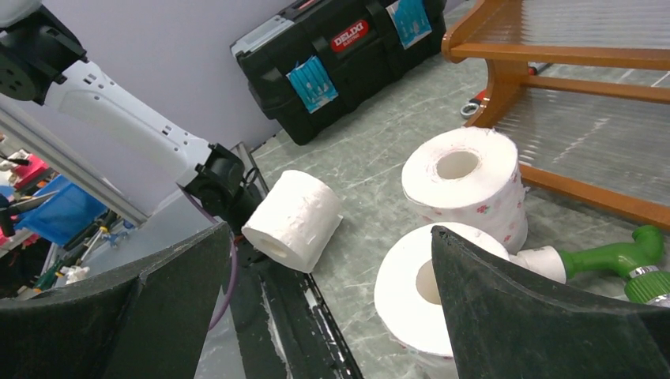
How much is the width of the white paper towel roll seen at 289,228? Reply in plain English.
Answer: My estimate is 10.4cm.
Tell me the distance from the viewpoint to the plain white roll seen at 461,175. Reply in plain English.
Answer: Depth: 33.6cm.
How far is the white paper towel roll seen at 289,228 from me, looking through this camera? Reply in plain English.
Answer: Roughly 43.5cm from the viewpoint.
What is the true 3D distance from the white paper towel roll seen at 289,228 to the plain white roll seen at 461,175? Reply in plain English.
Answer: It comes to 21.8cm.
